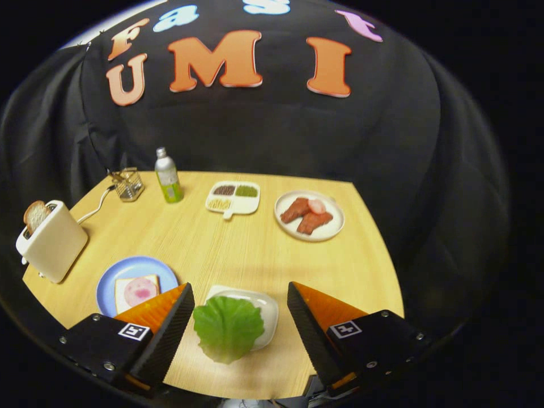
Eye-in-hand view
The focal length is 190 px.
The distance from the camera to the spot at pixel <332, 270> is 39 cm.
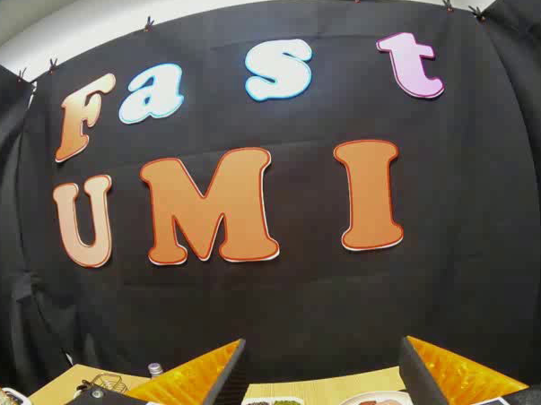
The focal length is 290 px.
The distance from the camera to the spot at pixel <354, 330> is 69 cm.
